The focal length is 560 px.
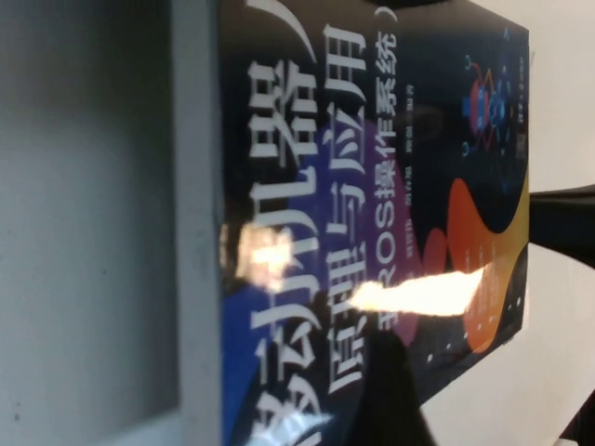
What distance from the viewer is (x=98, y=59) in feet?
0.551

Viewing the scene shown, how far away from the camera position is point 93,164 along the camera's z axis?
16.6 centimetres
